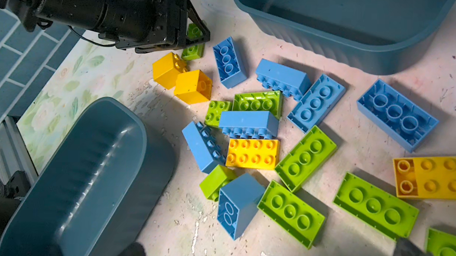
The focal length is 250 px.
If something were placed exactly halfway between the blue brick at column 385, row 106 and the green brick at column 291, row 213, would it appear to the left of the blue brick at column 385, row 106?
yes
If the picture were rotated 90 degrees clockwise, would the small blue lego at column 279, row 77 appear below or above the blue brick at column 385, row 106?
above
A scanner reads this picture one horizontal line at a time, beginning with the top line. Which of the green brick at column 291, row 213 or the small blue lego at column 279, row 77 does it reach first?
the small blue lego
